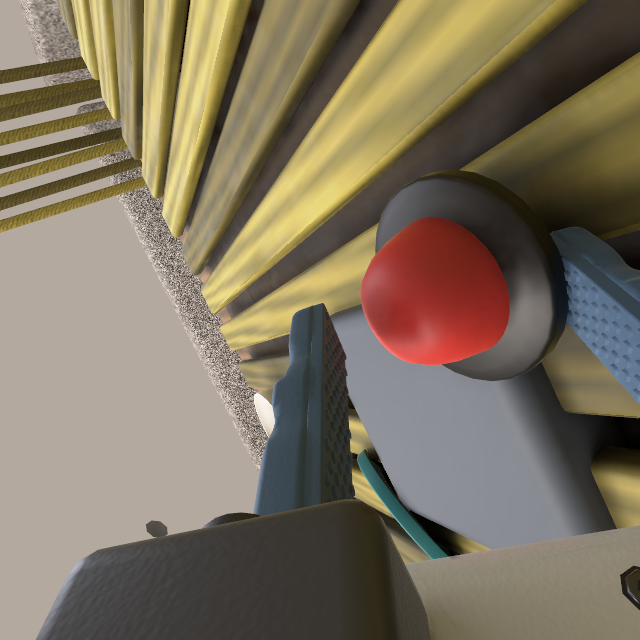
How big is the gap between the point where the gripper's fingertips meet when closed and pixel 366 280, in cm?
1.9

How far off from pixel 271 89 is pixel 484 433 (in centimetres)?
19.7

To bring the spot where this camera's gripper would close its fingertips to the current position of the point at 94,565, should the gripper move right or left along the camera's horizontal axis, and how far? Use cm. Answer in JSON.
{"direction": "left", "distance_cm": 2.7}

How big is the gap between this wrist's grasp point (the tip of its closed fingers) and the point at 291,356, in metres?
0.03

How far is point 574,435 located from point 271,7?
0.725 feet

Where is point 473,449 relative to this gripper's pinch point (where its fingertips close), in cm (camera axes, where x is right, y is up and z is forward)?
(6.1, -5.3, 4.0)

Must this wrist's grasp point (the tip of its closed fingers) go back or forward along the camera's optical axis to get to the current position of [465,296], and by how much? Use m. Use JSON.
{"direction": "back", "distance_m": 0.026}

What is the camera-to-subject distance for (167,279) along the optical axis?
3043mm

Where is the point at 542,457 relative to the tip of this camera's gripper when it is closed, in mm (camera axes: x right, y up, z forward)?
(75, -47, 12)

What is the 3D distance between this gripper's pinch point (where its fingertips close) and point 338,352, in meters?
0.01

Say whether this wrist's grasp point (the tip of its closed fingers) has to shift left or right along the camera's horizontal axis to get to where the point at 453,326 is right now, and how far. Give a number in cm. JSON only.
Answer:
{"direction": "right", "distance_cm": 3.1}

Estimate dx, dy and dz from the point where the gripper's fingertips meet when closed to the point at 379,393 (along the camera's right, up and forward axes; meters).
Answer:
(0.027, -0.038, 0.090)

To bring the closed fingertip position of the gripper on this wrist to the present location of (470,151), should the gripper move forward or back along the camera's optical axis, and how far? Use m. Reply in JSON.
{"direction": "forward", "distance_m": 0.026}

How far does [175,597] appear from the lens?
0.108ft

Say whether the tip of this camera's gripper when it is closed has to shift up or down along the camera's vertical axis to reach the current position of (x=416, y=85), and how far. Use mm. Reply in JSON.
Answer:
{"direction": "up", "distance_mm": 84}

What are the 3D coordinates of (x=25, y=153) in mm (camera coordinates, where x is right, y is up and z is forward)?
(-1351, 764, 1882)

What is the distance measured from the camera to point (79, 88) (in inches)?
80.30

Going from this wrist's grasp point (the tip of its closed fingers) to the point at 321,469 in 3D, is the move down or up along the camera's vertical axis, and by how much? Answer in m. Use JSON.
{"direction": "down", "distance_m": 0.026}

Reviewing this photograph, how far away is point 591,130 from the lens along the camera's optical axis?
10.5 cm

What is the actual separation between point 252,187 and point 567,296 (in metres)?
0.28
